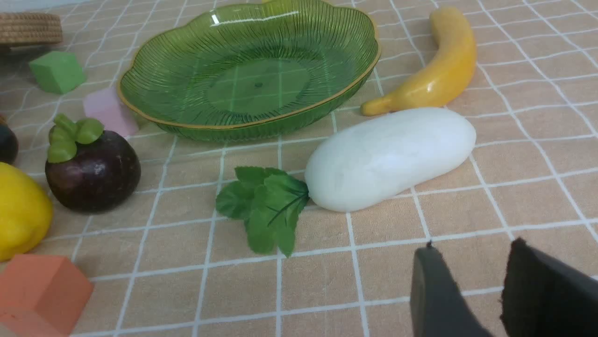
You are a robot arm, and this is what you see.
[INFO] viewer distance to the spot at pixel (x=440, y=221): 28 cm
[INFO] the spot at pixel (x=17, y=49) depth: 61 cm
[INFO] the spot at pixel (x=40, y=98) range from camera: 48 cm
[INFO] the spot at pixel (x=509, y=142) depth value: 33 cm
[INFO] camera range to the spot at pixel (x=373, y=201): 28 cm
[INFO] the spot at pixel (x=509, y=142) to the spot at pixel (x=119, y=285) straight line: 30 cm
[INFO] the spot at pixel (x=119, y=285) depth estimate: 28 cm
